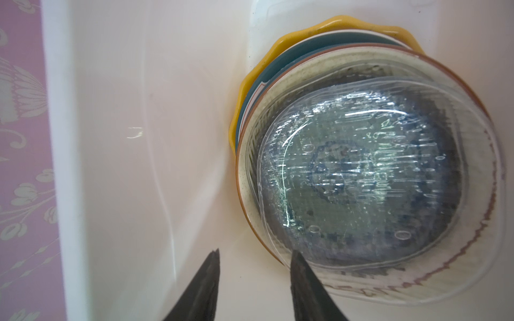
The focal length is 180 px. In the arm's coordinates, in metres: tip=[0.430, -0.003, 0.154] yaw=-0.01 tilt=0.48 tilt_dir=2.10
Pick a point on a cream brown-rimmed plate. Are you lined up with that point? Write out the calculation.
Cream brown-rimmed plate: at (459, 261)
Going straight down, the gripper lands at: (275, 211)
Error right in the picture ≈ 0.128 m
Error up in the picture ≈ -0.018 m
Picture right, in the arm's axes = (cos(yaw), sin(yaw)) = (cos(-0.01), sin(-0.01)) = (1.000, -0.010)
Picture up, in the arm's axes = (-sin(yaw), cos(yaw)) = (0.010, 1.000)
Move = error right · picture right + error up · picture up = 0.128 · (1.000, -0.010) + (-0.018) · (0.010, 1.000) = (0.128, -0.019) m
Target = tip + move = (0.430, -0.003) + (0.128, -0.019) = (0.558, -0.022) m
Distance to move = √(0.128² + (-0.019)²) = 0.129 m
Lined up (within 0.02 m)? 0.129 ≥ 0.02, so no
